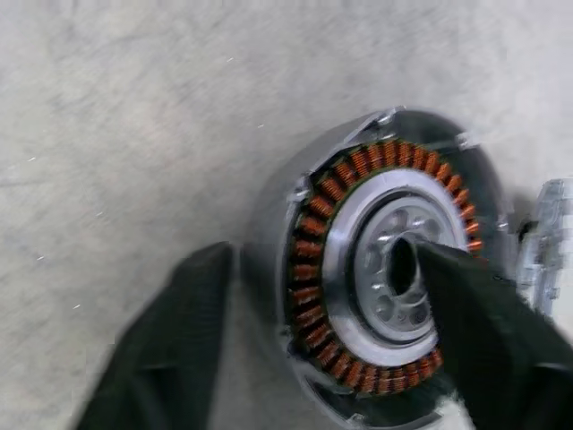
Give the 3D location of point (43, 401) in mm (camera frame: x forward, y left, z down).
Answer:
(81, 56, 43)

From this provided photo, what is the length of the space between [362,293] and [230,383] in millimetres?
47

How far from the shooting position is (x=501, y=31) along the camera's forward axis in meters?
0.173

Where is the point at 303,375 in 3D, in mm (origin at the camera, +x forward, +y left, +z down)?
(88, -5, 40)

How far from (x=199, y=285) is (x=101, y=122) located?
48 mm

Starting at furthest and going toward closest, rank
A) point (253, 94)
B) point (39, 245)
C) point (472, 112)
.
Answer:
point (472, 112) → point (253, 94) → point (39, 245)

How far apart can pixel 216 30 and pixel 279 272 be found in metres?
0.073

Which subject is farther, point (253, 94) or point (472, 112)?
point (472, 112)

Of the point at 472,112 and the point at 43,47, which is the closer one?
the point at 43,47

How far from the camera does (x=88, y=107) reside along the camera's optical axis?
0.284ft

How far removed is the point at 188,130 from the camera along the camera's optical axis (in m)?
0.098

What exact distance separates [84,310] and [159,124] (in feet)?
0.166

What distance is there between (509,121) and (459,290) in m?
0.139

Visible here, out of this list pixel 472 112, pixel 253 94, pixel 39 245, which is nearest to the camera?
pixel 39 245

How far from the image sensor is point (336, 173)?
9.6 cm

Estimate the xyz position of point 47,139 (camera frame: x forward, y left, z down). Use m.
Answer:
(0.082, 0.055, -0.018)

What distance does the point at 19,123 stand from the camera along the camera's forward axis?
8.0 centimetres

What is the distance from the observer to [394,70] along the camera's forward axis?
0.137 m

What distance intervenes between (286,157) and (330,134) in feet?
0.052

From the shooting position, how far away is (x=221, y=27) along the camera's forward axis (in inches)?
4.06

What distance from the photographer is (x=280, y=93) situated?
11.3 centimetres

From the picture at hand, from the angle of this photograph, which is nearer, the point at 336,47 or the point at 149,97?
the point at 149,97

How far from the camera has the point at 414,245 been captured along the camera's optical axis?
0.345 ft
